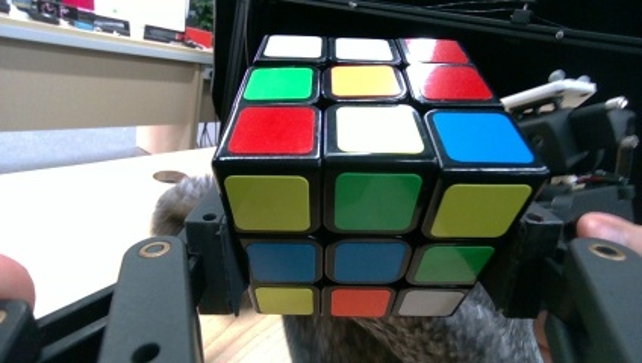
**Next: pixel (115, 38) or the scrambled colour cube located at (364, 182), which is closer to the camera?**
The scrambled colour cube located at (364, 182).

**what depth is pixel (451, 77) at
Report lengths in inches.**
About 3.3 in.

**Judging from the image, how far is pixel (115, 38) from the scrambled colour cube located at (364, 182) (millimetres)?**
About 1707 mm.

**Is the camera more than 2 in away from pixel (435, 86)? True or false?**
True.

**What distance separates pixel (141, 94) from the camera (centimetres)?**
About 157.7 cm.

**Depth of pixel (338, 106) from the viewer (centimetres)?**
About 7.4 cm.

